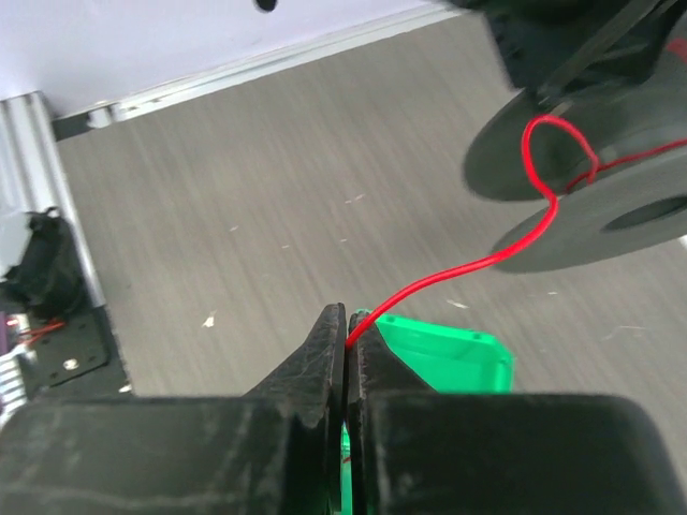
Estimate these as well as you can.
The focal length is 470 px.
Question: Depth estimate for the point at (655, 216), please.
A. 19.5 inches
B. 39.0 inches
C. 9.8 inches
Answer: C. 9.8 inches

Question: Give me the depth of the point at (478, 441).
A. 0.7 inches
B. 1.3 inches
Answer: B. 1.3 inches

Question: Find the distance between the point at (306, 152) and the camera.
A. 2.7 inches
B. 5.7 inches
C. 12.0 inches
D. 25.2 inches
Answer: D. 25.2 inches

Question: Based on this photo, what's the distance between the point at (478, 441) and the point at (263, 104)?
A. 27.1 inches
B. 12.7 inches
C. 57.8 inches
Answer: A. 27.1 inches

